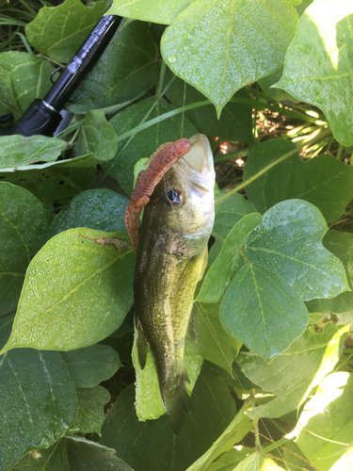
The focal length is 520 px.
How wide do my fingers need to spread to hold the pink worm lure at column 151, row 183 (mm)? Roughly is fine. roughly 14 mm
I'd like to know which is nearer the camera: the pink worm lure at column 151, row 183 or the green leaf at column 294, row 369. the pink worm lure
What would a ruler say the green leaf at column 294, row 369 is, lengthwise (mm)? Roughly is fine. roughly 124 mm
